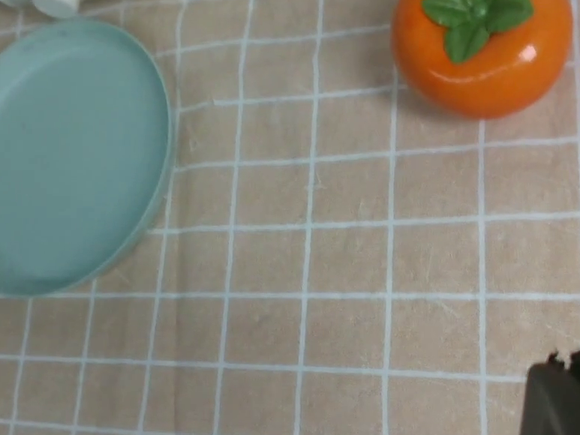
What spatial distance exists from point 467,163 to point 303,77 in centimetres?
11.8

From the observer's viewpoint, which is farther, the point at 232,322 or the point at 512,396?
the point at 232,322

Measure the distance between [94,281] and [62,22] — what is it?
0.597ft

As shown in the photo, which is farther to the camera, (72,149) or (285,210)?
(72,149)

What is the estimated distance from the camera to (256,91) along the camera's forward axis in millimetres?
432

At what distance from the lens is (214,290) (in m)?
0.404

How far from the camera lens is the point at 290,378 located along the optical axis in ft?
1.217

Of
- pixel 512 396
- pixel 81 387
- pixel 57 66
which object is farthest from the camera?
pixel 57 66

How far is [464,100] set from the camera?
0.337 metres

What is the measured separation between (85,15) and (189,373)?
0.274m

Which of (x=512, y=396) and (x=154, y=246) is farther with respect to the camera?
(x=154, y=246)

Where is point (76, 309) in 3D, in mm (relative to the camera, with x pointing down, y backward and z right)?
(60, -441, -138)

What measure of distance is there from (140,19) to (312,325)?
0.839 ft

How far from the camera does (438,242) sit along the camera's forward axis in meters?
0.361

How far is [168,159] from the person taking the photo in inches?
16.67

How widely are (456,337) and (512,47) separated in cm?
14.3

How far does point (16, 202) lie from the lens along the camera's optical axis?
475 mm

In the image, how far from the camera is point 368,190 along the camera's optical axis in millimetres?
385

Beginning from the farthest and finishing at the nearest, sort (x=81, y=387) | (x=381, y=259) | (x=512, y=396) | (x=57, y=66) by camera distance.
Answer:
(x=57, y=66) → (x=81, y=387) → (x=381, y=259) → (x=512, y=396)

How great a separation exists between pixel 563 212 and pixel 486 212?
0.037 m

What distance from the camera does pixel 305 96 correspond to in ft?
1.373

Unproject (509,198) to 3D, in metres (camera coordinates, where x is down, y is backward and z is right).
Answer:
(-0.010, -0.352, 0.114)

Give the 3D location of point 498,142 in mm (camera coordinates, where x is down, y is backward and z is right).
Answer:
(-40, -363, 111)
